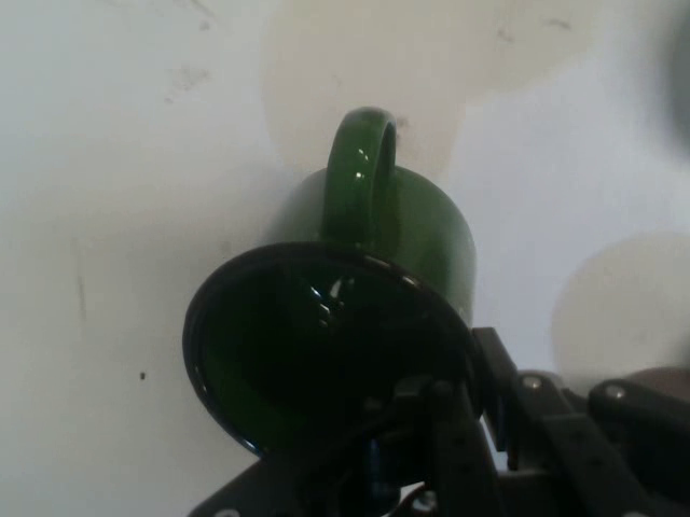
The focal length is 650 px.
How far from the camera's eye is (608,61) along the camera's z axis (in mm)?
299

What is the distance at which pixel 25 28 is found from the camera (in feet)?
1.123

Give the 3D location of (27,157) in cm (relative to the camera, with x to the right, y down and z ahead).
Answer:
(-16.9, -5.3, 35.0)

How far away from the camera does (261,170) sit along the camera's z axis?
13.02 inches

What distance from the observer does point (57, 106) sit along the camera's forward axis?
34.4cm

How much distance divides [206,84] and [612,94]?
195 mm

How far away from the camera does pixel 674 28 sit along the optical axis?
0.293 m

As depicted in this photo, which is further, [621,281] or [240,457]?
[240,457]

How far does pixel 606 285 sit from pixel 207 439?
0.220 metres

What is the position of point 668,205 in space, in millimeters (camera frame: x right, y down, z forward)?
(148, -24, 301)

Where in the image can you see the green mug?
(356, 313)

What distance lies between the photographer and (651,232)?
30.4 cm

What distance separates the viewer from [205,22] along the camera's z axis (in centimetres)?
32.7

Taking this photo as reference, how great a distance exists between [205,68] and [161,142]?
4.4 centimetres

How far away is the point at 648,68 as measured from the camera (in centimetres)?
29.6

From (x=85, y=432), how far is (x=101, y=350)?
49 mm
